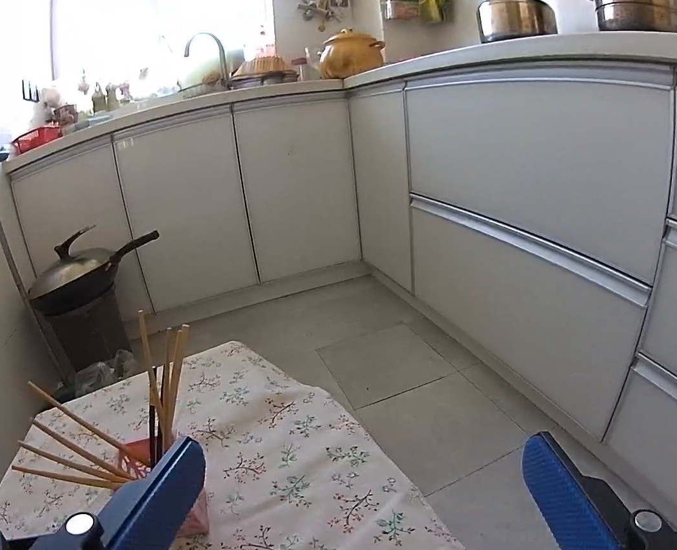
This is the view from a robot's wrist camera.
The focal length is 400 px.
Prompt: Camera distance of the surface at (295, 199)? No need to be exact.
Response: 1.4 metres

Prompt: What is the direct line distance between the surface at (248, 397) and the surface at (208, 277)? No need to be exact.
Response: 0.9 metres

Prompt: what is distance of the surface at (327, 190) to the camera
No need to be exact.
Response: 1.4 metres

Prompt: Which is further into the scene, the surface at (148, 54) or the surface at (367, 109)?
Response: the surface at (148, 54)

Prompt: In this image, which is closer: the surface at (484, 188) or the surface at (248, 397)?
Response: the surface at (248, 397)

Prompt: What is the distance between the camera and the surface at (208, 277)? No need to be exact.
Response: 1.4 metres

